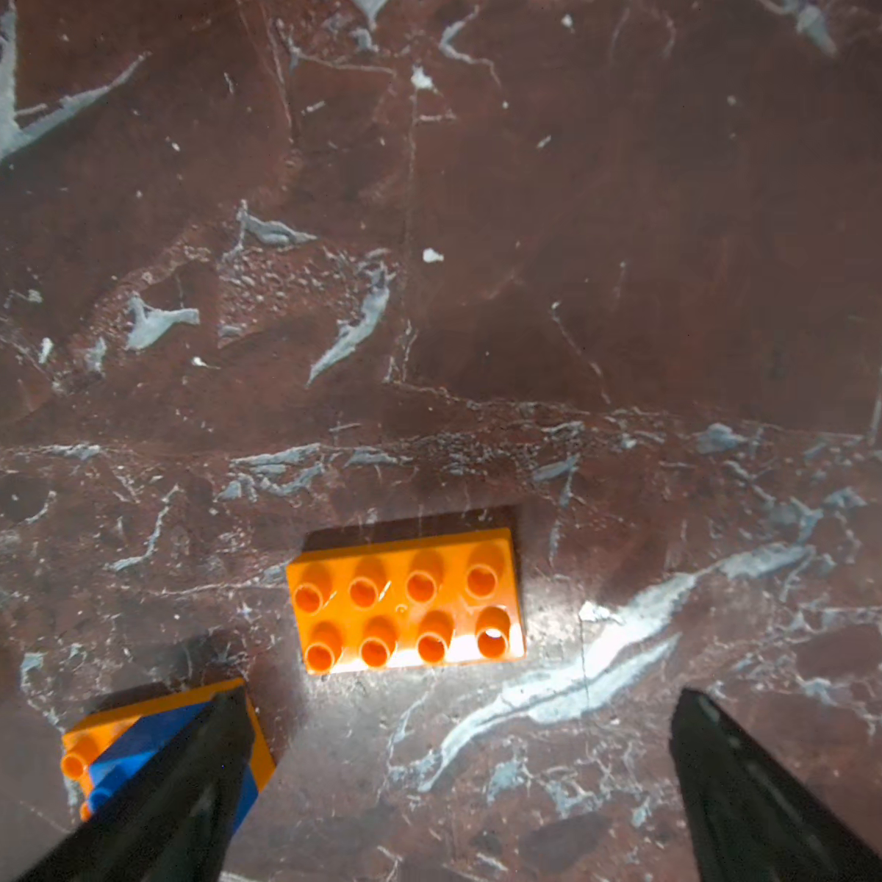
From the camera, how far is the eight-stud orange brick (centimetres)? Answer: 13.7
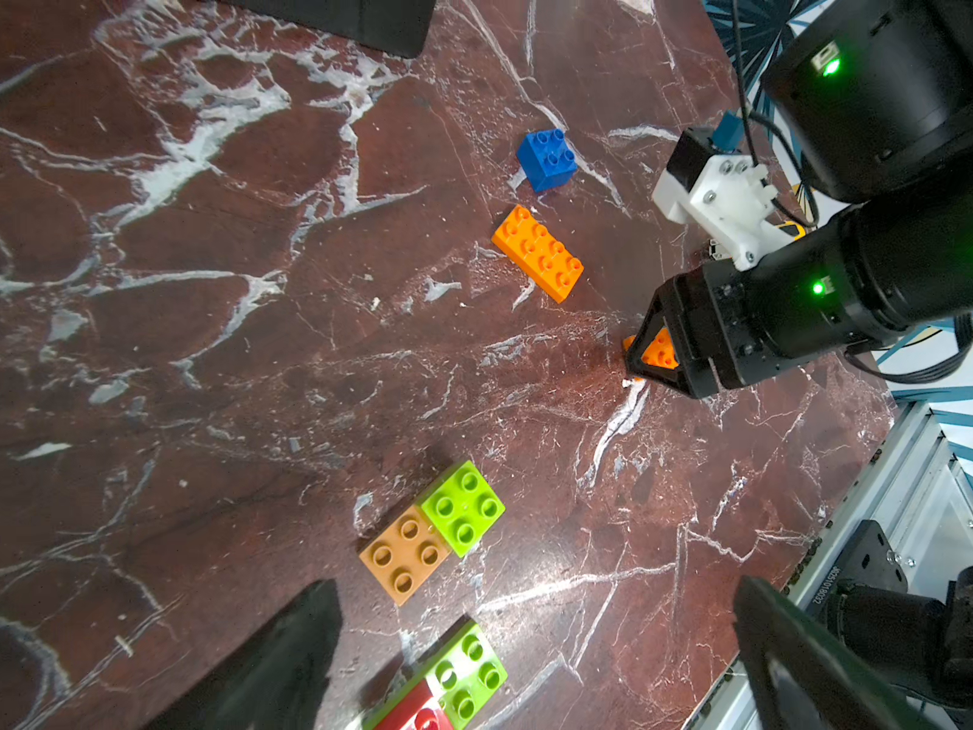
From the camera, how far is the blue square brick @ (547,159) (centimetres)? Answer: 28.9
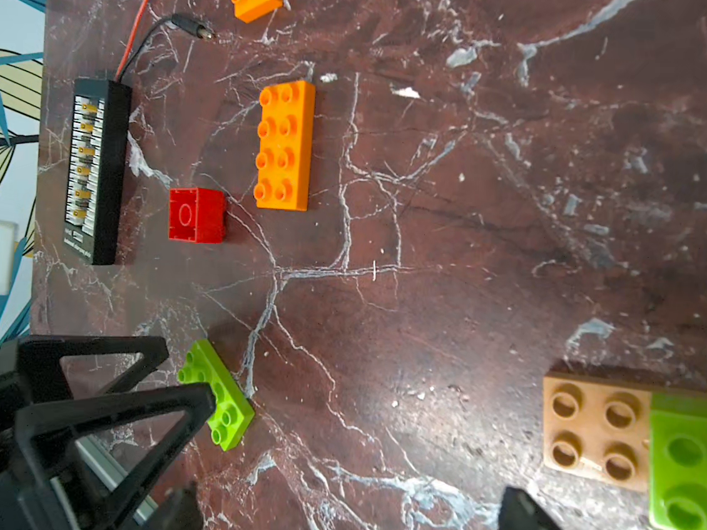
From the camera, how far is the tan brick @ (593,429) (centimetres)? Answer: 14.5
